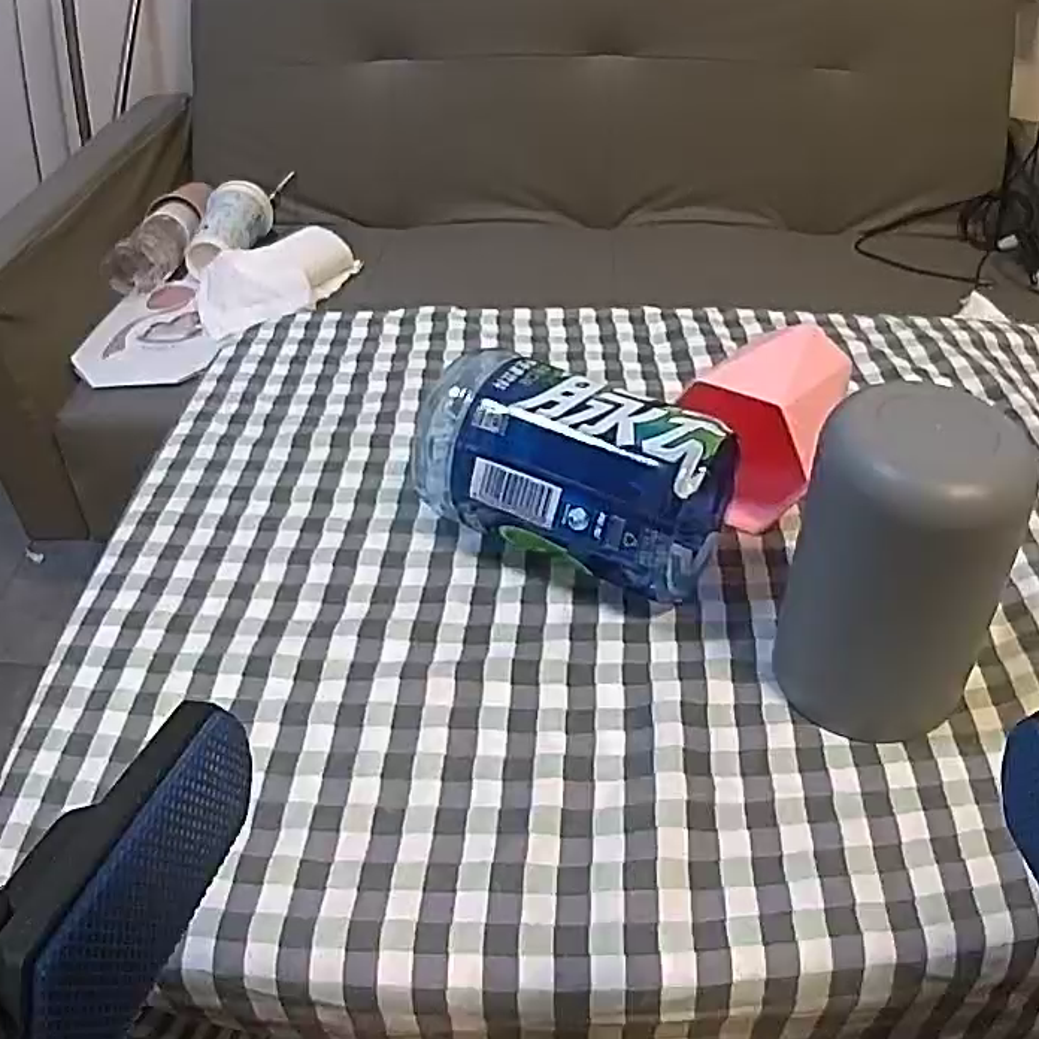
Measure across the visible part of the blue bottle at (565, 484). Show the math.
Real size ~ 6.4 cm
Endpoints: (543, 552), (599, 383)
Size in pixels = sqrt((599 - 543)**2 + (552 - 383)**2) = 178 px
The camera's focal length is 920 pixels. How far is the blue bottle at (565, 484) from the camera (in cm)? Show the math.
Distance from the camera = focal length * real size / size in pixels = 920 * 6.4 / 178 = 33.1 cm
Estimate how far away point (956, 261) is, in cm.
116.9
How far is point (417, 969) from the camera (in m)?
0.214
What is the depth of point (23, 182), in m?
1.265
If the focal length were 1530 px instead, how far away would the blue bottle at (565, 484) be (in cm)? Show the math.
Distance from the camera = focal length * real size / size in pixels = 1530 * 6.4 / 178 = 55.0 cm
